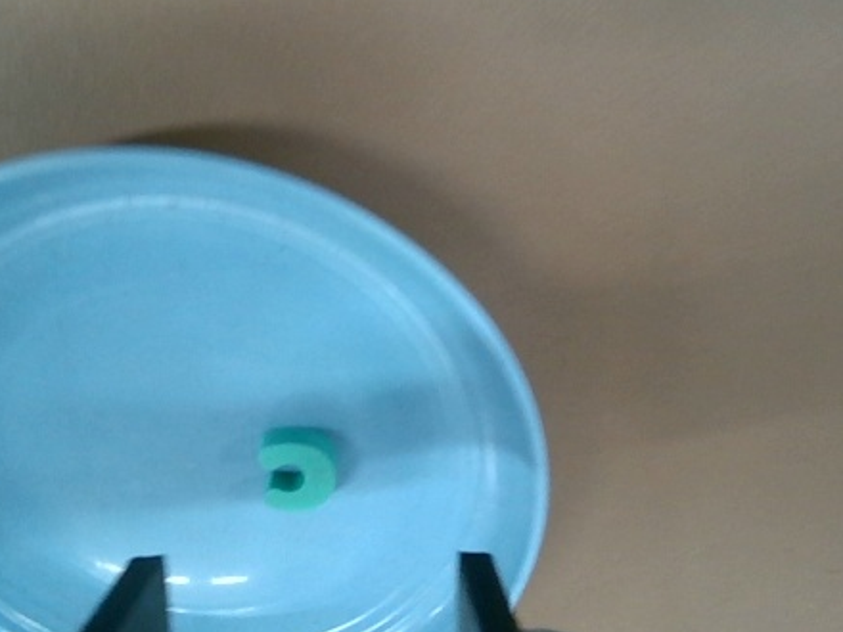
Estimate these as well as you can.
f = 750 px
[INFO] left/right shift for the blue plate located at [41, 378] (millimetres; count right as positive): -76
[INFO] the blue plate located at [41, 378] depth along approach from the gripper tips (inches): 1.6
